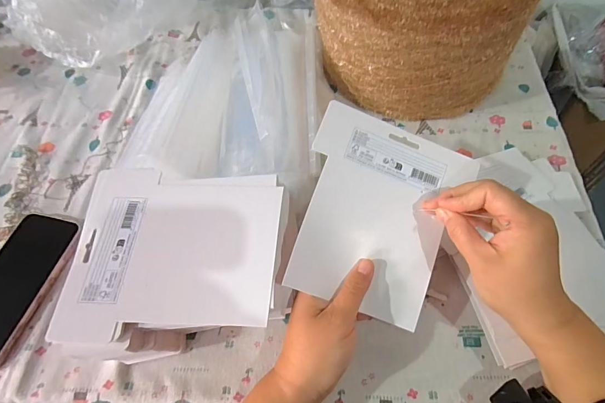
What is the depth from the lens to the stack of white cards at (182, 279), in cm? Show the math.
Edge pixels: (59, 297), (288, 297)
Actual size across the view ~ 22.4 cm
Size in pixels = 288 - 59 = 229 px
Focal length ~ 360 px
Distance from the camera = focal length * actual size / size in pixels = 360 * 22.4 / 229 = 35.2 cm
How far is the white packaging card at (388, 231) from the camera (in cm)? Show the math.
Edge pixels: (396, 126), (326, 299)
Actual size across the view ~ 17.5 cm
Size in pixels = sqrt((396 - 326)**2 + (299 - 126)**2) = 187 px
Distance from the camera = focal length * actual size / size in pixels = 360 * 17.5 / 187 = 33.7 cm
